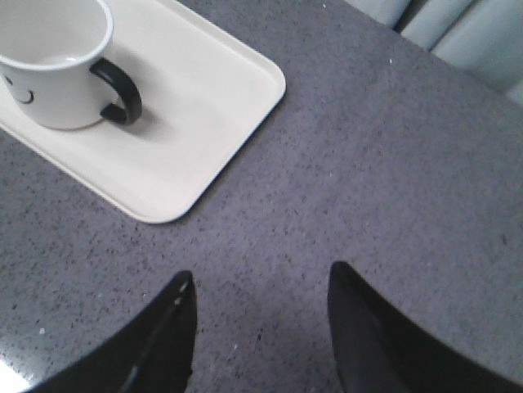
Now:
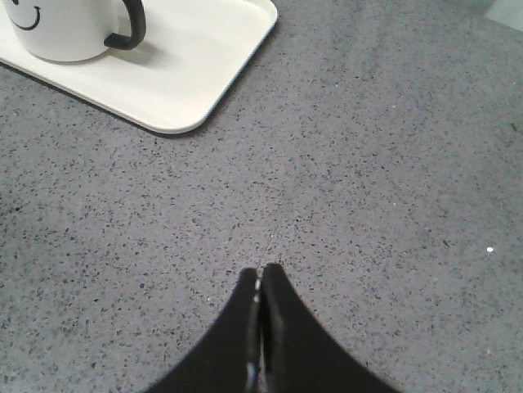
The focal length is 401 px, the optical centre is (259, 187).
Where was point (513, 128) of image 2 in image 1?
[503, 241]
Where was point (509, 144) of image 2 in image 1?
[494, 261]
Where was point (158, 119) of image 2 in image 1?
[141, 204]
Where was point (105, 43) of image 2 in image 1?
[101, 114]
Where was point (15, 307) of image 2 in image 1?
out of view
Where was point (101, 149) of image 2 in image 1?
[82, 232]
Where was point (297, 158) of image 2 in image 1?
[274, 258]
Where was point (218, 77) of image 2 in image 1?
[212, 155]
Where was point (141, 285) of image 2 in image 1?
hidden
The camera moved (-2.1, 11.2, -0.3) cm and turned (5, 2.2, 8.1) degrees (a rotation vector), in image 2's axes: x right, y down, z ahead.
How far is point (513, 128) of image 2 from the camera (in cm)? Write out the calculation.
Same point in image 1: (503, 241)
Lens distortion: small
With the camera's turn undone = (503, 241) rotated by (-5, -2.2, -8.1) degrees = (493, 242)
Disparity in y = 242 − 128 = 114 px
Pixels from centre = 242 − 187 = 55 px
Depth = (focal length × move down − pixels from centre × move ahead) / disparity = (401 × 11.2 − 55 × (-0.3)) / 114 = (4491.2 − (-16.5)) / 114 = 4507.7 / 114 = 39.5 cm
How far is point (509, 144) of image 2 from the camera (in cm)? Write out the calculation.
Same point in image 1: (494, 261)
Lens distortion: small
With the camera's turn undone = (494, 261) rotated by (-5, -2.2, -8.1) degrees = (488, 263)
Disparity in y = 263 − 144 = 119 px
Pixels from centre = 263 − 187 = 76 px
Depth = (focal length × move down − pixels from centre × move ahead) / disparity = (401 × 11.2 − 76 × (-0.3)) / 119 = (4491.2 − (-22.8)) / 119 = 4514 / 119 = 37.9 cm
